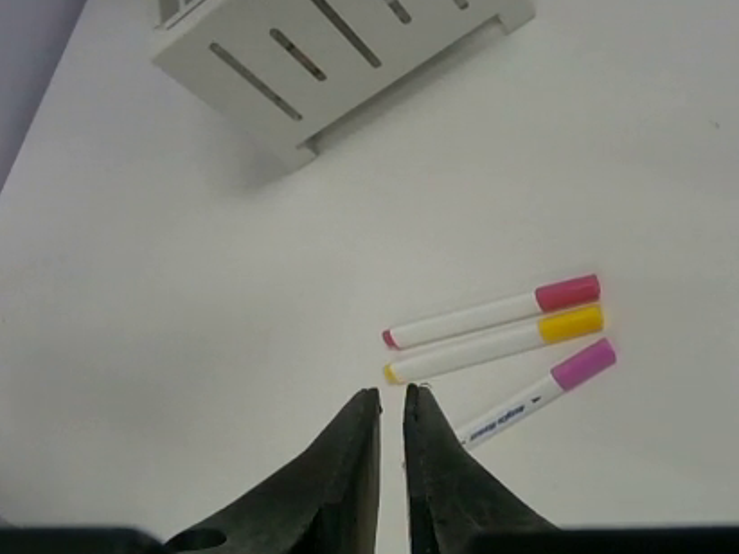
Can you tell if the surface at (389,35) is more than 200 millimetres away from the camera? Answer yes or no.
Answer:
yes
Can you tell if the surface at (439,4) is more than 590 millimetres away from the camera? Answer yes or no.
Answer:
no
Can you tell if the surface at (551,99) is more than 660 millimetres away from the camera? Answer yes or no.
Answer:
no
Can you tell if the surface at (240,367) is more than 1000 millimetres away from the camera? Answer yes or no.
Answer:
no
